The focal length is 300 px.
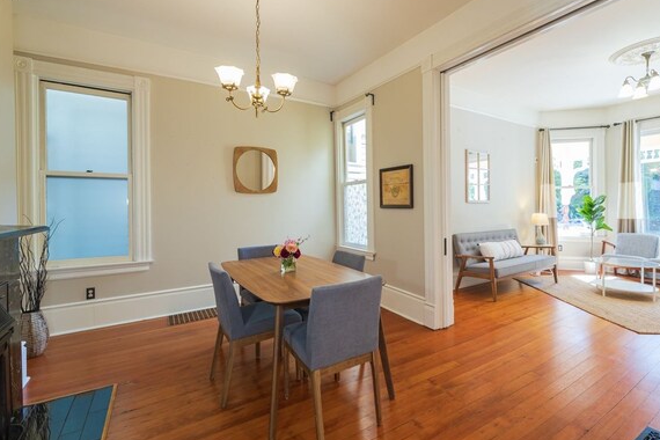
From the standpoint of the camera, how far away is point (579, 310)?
11.3ft

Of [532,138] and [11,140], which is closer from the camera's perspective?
[11,140]

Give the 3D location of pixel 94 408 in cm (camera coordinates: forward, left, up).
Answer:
(198, 144, -115)

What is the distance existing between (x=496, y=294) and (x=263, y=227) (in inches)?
125

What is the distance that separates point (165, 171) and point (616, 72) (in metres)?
5.80

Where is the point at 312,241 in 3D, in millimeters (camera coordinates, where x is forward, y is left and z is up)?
(4289, 237, -294)

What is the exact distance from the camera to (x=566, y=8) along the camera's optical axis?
1.87 metres

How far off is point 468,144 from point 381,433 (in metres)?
4.25

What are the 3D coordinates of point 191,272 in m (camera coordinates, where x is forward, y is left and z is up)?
(3.57, 1.56, -0.60)

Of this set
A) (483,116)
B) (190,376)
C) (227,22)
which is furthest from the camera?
(483,116)

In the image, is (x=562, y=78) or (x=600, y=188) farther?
(x=600, y=188)

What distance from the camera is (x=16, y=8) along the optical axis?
107 inches

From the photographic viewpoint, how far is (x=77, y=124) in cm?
311

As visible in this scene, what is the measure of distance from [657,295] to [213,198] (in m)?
5.88

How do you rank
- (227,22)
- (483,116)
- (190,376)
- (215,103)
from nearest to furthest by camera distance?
(190,376) < (227,22) < (215,103) < (483,116)

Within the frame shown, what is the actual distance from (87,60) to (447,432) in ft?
13.9

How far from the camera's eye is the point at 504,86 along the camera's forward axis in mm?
4318

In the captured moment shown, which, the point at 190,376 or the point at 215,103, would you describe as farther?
the point at 215,103

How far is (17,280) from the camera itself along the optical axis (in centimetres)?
194

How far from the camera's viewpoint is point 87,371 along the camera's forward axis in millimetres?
2411

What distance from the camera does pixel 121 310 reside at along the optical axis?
3256mm

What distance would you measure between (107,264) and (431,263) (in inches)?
127

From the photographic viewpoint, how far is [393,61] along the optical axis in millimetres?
3345
